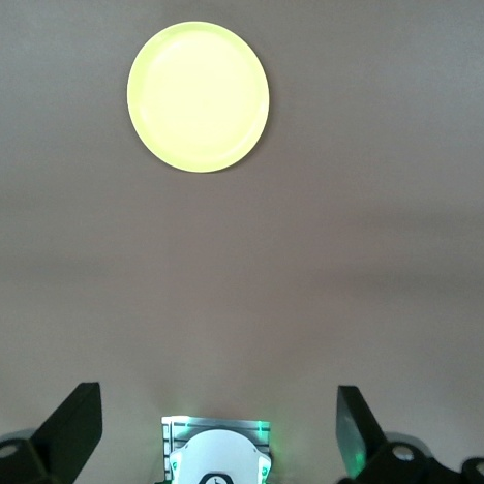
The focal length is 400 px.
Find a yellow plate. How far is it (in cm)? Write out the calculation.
Position in the image: (198, 83)
Edges: (198, 22), (198, 172)
Size in pixels = 172 - 22 = 150 px
Real size ~ 18.8 cm
Depth = focal length * real size / size in pixels = 400 * 18.8 / 150 = 50.1 cm
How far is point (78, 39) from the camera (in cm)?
51.7
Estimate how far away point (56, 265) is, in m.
0.621
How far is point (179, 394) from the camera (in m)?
0.697
